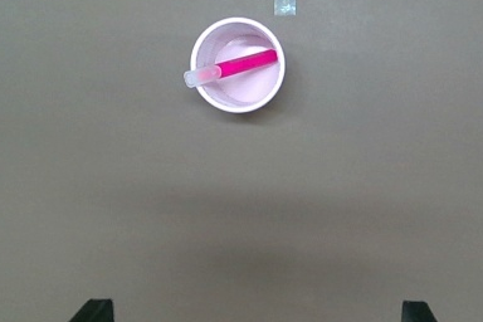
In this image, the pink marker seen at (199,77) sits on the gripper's left.
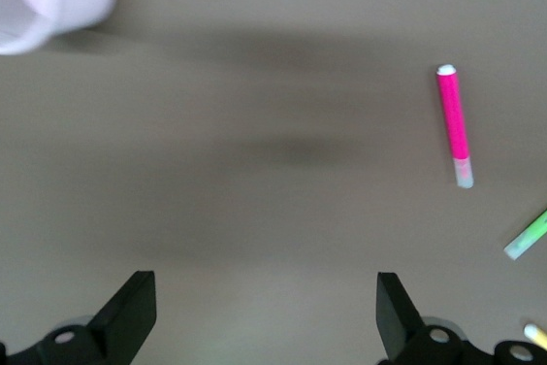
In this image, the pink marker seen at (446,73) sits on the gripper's right.
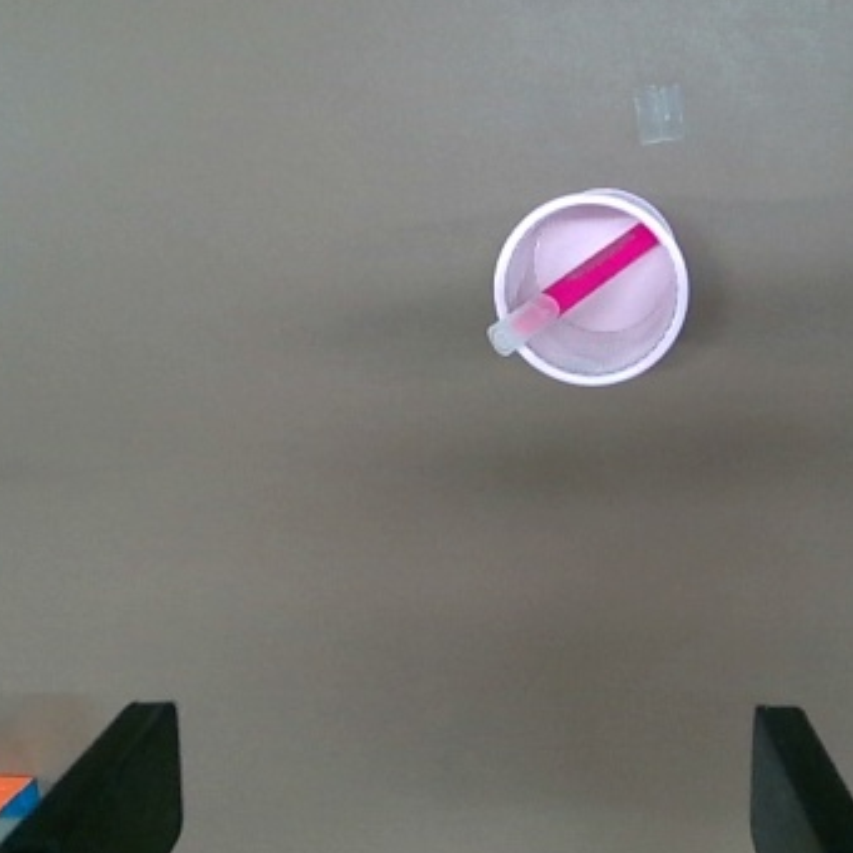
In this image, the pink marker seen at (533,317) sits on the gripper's right.
